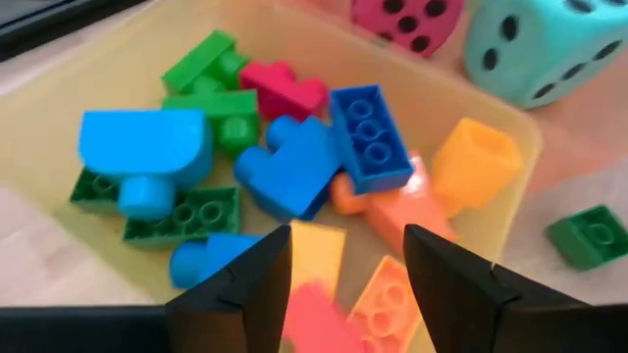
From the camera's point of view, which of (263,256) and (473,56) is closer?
(263,256)

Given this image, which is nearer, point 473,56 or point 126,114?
point 126,114

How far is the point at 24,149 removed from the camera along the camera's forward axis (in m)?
0.191

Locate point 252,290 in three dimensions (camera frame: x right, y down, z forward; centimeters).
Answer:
(-1.3, 2.2, 6.4)

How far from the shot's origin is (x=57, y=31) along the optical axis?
0.929 feet

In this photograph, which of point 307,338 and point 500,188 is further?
point 500,188

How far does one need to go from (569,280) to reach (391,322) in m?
0.133

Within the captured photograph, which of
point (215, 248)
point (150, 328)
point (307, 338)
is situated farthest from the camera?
point (215, 248)

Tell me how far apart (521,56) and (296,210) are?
0.642 feet

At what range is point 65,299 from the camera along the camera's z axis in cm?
18.4

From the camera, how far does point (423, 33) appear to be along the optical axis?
258mm

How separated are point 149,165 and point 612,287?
291 mm

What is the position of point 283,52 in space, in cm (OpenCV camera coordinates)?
(-2.6, -9.8, 24.3)

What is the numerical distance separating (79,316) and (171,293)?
166mm

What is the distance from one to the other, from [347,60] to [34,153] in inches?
8.18

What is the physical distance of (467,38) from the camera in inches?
10.50

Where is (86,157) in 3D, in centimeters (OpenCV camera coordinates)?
(-11.9, -1.2, 16.3)

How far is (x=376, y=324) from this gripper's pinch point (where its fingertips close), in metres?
0.076

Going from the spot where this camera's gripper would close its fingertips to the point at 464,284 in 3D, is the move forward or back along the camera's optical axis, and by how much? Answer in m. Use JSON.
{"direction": "back", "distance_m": 0.041}

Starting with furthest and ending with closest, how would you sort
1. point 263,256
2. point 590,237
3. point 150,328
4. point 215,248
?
1. point 590,237
2. point 215,248
3. point 263,256
4. point 150,328

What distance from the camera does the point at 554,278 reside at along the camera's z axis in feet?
0.668

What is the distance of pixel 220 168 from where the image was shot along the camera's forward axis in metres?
0.226

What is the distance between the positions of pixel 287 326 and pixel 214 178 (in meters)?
0.116

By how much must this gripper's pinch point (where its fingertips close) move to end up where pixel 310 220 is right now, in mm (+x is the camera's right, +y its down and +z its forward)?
(-14, 7, 96)

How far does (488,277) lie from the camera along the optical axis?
0.067 metres

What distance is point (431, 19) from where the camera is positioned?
0.812 ft

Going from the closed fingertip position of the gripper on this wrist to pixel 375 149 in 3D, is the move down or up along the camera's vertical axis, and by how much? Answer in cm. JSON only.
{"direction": "up", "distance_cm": 3.6}
